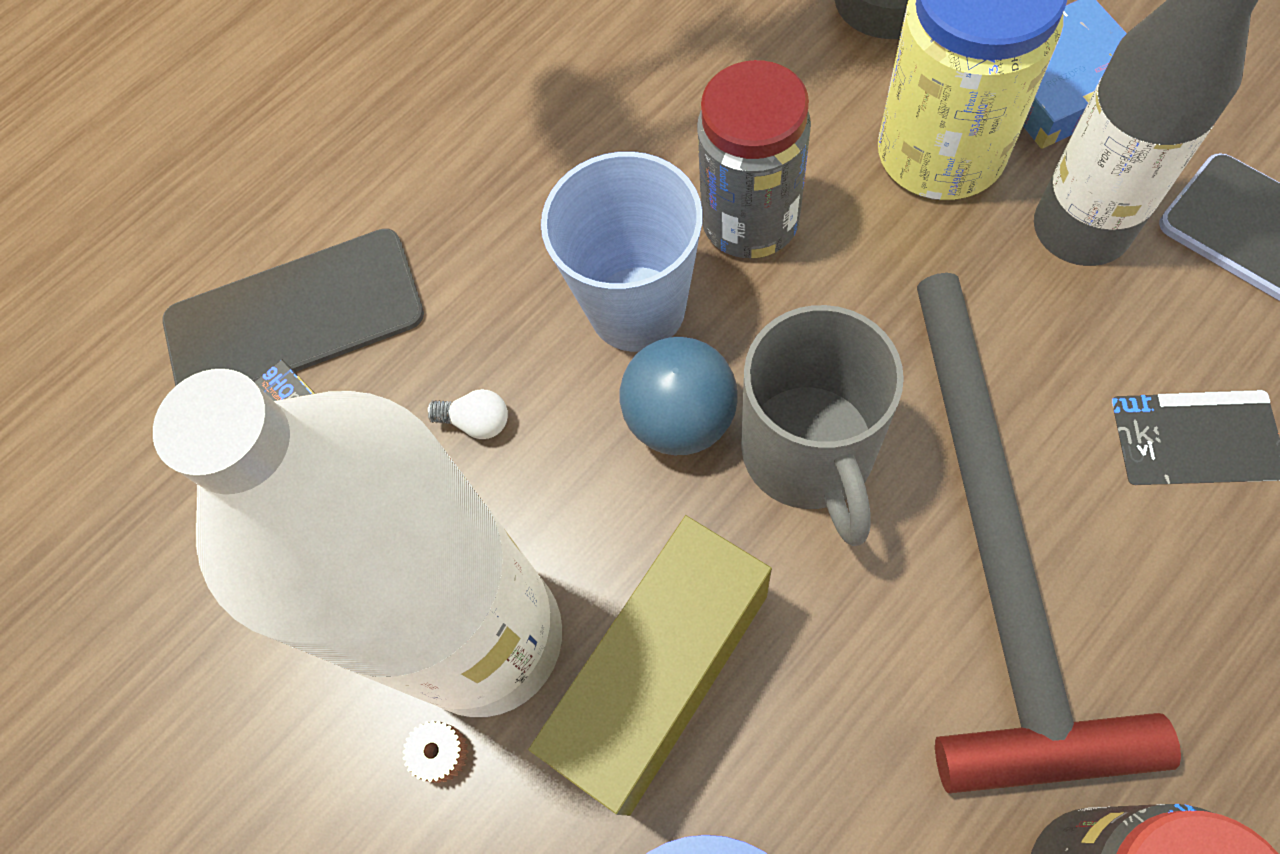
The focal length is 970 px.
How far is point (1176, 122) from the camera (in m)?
0.475
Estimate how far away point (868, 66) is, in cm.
66.8
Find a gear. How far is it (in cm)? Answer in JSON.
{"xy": [425, 749], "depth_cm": 50.6}
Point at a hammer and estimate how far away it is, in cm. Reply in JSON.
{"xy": [1018, 602], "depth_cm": 49.9}
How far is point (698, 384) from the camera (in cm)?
51.8
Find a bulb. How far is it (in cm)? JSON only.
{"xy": [472, 413], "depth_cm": 56.2}
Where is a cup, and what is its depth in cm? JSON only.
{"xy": [625, 242], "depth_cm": 59.7}
